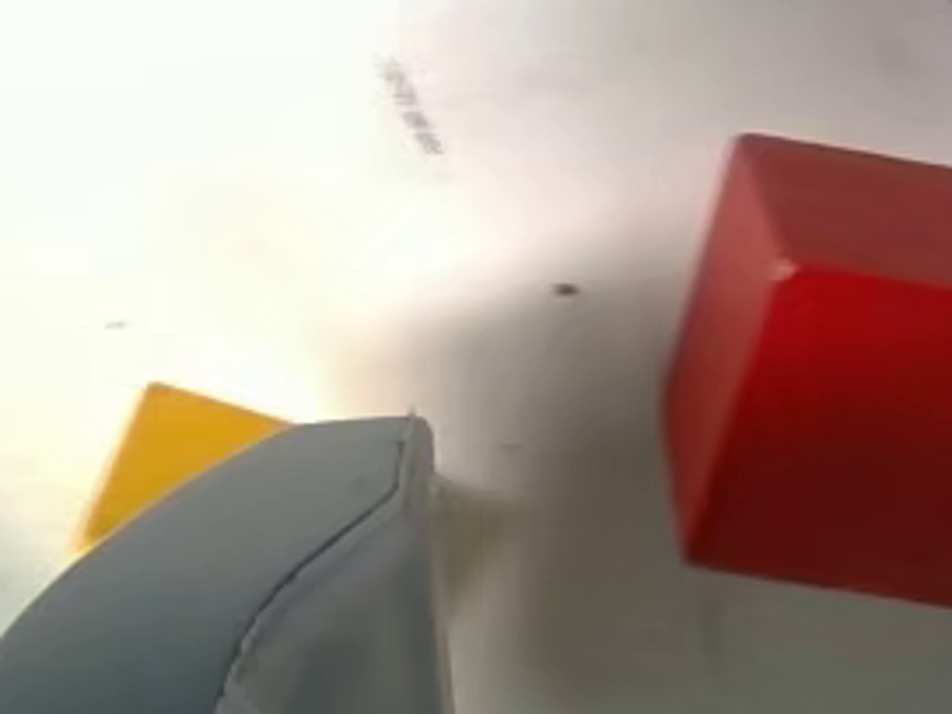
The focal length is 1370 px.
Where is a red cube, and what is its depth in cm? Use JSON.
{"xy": [890, 369], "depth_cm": 14.5}
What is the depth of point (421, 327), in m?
0.190
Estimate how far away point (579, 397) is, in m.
0.196
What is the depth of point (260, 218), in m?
0.182
